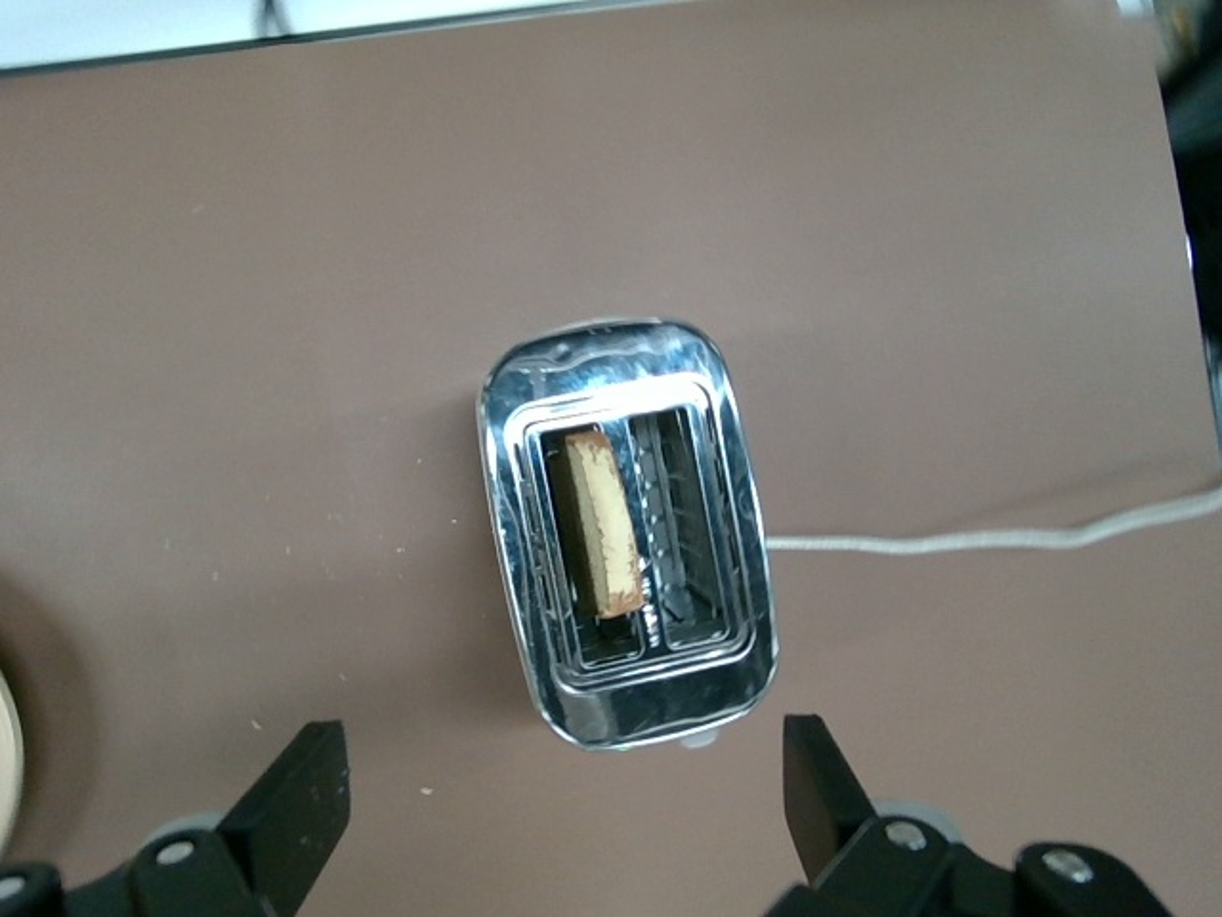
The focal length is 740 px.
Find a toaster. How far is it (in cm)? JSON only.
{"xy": [629, 535], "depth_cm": 40.4}
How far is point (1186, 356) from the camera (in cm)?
67.1
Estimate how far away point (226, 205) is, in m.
0.570
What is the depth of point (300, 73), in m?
0.576
